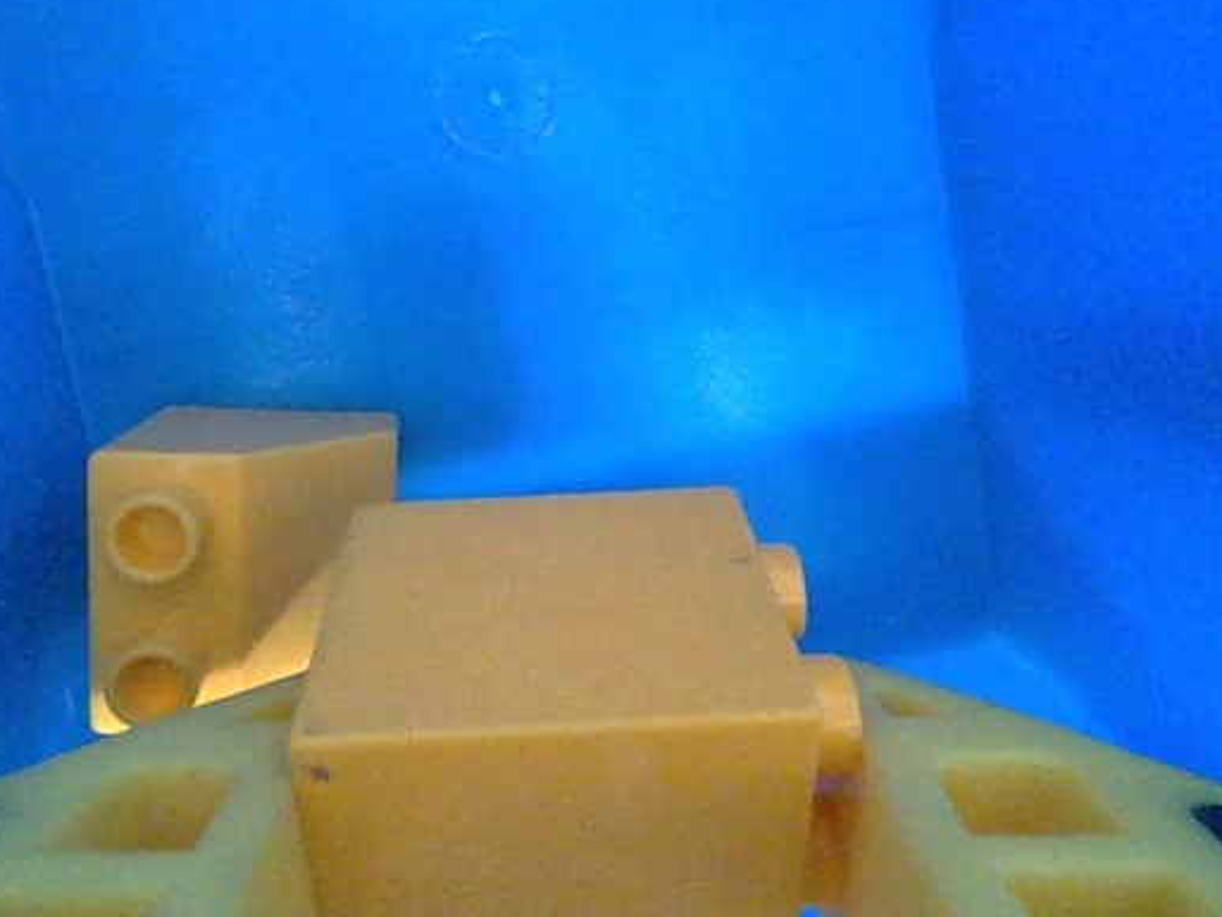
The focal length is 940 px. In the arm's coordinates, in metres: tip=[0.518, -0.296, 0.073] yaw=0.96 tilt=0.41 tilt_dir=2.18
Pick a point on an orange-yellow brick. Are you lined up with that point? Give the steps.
Orange-yellow brick: at (546, 699)
Where the gripper would land: (582, 717)
Error right in the image ≈ -0.006 m
Error up in the image ≈ 0.012 m
Image right, in the arm's axes = (cos(yaw), sin(yaw)) = (cos(0.96), sin(0.96)) = (0.574, 0.819)
Image up, in the arm's axes = (-sin(yaw), cos(yaw)) = (-0.819, 0.574)
Move = error right * image right + error up * image up = -0.006 * (0.574, 0.819) + 0.012 * (-0.819, 0.574) = (-0.013, 0.002) m
New position = tip + move = (0.518, -0.296) + (-0.013, 0.002) = (0.505, -0.294) m
Length of the move = sqrt((-0.013)^2 + 0.002^2) = 0.013 m
Lined up (within 0.02 m)? 0.013 < 0.02, so yes
